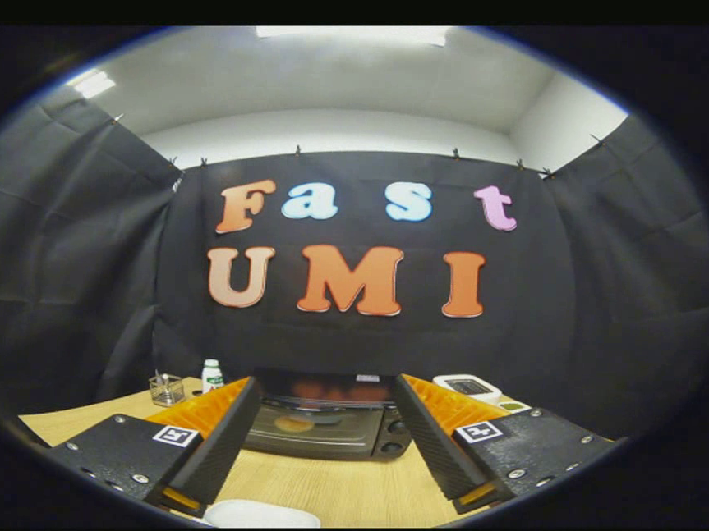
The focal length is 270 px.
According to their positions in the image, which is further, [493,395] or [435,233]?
[435,233]

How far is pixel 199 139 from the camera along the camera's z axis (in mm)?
1623

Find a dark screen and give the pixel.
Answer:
(467, 386)

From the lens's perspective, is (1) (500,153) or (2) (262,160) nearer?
(2) (262,160)

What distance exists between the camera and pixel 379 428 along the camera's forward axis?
36.0 centimetres

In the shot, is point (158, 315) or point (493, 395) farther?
point (158, 315)

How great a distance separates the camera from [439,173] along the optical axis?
984mm

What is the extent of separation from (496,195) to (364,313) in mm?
762

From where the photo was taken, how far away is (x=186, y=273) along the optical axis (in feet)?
3.10

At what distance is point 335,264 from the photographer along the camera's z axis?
35.81 inches

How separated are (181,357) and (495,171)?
1.61 metres

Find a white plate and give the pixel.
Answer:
(262,515)

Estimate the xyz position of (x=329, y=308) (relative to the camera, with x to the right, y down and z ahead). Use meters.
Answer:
(-0.081, 0.163, 0.886)

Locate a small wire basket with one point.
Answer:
(167, 389)

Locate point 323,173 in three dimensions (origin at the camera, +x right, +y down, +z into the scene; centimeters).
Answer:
(-11.5, -41.9, 100.1)

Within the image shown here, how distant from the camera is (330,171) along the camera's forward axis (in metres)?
1.00

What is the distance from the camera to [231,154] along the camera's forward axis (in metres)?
1.58

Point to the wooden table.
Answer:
(328,491)

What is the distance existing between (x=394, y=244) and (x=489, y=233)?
375mm

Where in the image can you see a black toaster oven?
(328, 421)

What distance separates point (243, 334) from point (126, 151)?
102.2 cm

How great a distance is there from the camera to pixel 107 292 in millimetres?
723

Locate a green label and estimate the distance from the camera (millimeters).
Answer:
[212,379], 537 millimeters
